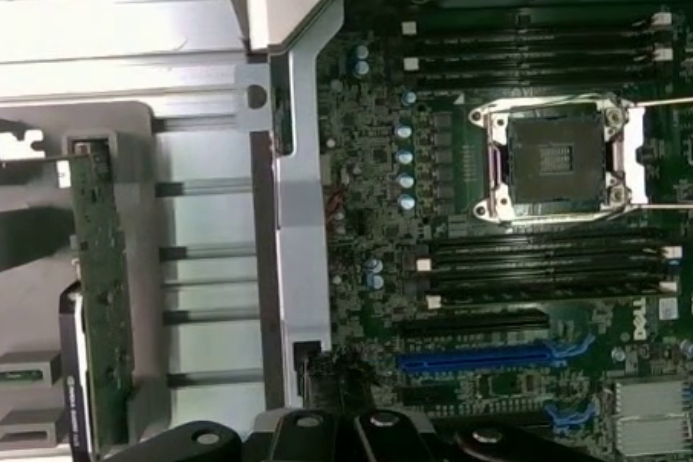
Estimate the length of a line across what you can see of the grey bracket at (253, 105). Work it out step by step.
True size ≈ 2.4 cm
Opposite edges: (252, 65), (254, 130)
Size in the image = √((254 - 252)² + (130 - 65)²) = 65 px
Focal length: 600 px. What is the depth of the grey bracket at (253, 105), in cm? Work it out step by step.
Distance from the camera = focal length × true size / size in the image = 600 × 2.4 / 65 = 22.2 cm
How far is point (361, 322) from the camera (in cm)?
35.8
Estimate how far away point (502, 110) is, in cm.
35.4
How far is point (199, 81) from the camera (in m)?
0.369
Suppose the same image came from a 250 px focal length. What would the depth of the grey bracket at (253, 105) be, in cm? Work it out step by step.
Distance from the camera = focal length × true size / size in the image = 250 × 2.4 / 65 = 9.2 cm
